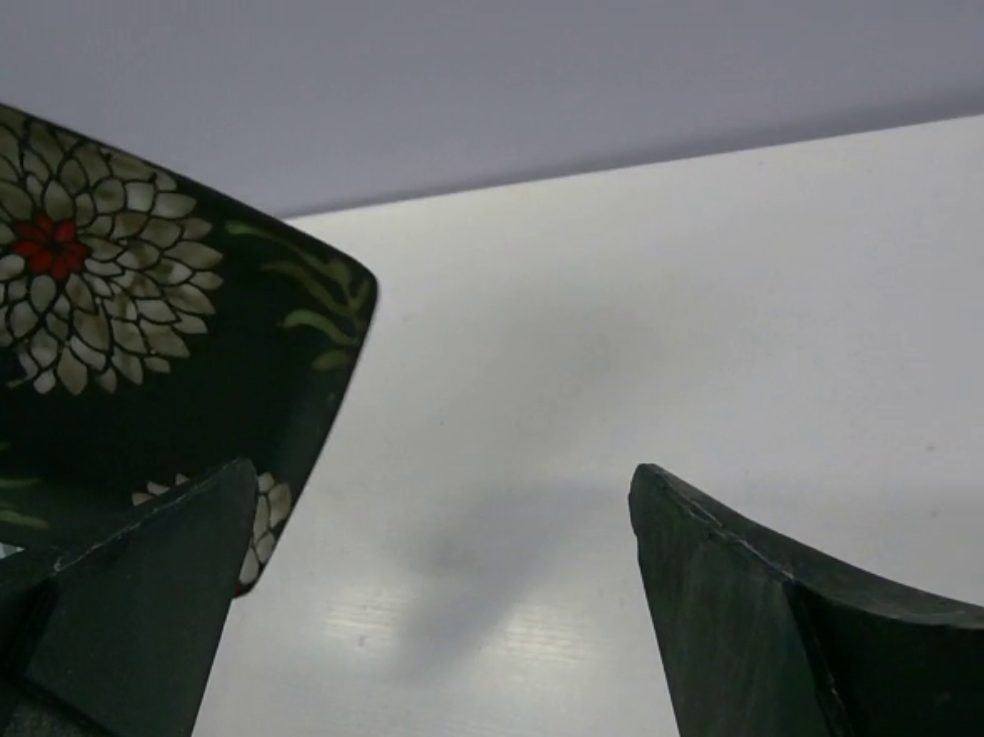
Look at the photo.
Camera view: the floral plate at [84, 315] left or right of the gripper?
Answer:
left
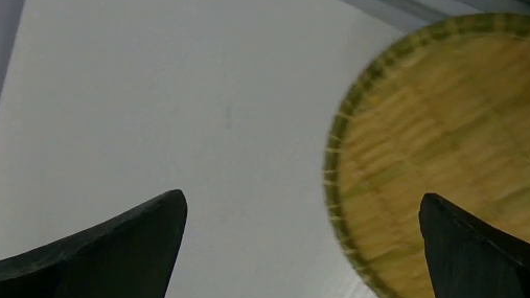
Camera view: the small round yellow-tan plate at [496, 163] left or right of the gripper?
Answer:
right
